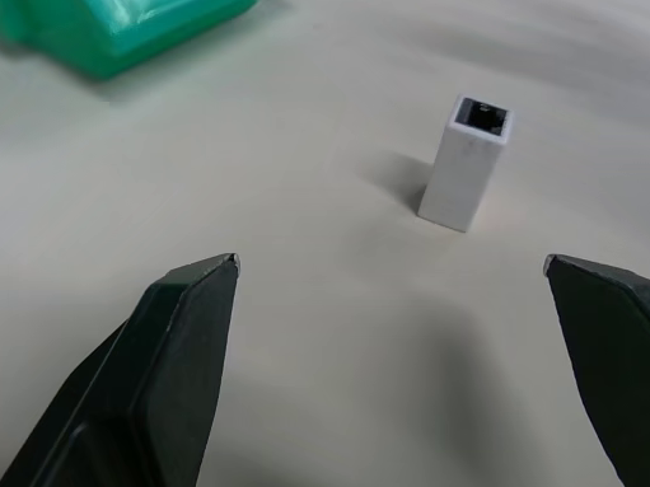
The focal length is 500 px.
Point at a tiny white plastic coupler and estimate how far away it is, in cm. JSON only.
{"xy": [467, 164], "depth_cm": 13.9}
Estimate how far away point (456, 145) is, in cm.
13.6
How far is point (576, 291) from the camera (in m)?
0.09
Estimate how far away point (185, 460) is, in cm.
6.9
